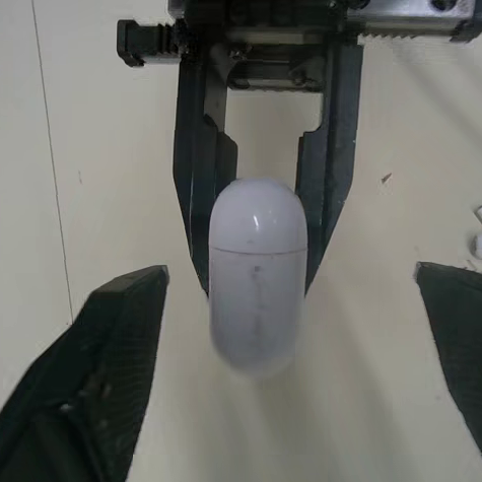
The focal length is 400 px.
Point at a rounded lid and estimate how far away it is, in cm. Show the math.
Location: (259, 215)
Opposite edges: (211, 216), (304, 216)
Apparent span = 304 − 211 = 93 px
Actual span ≈ 2.1 cm
Distance = focal length × actual span / apparent span = 400 × 2.1 / 93 = 9.0 cm
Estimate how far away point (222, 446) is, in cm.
20.9
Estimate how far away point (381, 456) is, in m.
0.187
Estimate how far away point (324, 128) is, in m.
0.108
